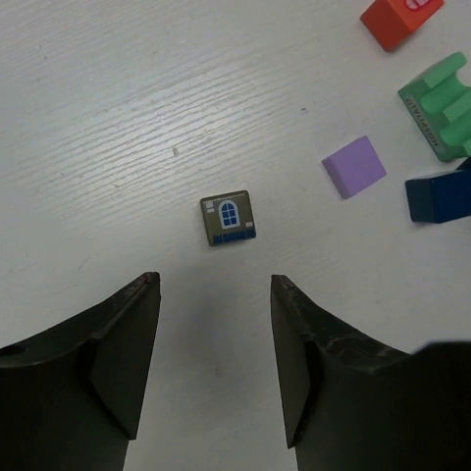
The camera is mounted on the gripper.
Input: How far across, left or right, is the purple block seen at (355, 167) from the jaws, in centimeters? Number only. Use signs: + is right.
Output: 8.8
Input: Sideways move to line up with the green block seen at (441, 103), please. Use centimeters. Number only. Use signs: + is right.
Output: 14.2
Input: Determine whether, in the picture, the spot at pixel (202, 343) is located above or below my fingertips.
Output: below
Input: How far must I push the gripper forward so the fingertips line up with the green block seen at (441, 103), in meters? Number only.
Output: 0.143
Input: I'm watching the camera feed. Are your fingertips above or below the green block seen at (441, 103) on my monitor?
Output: below
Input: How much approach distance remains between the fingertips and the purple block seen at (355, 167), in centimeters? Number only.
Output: 11.3
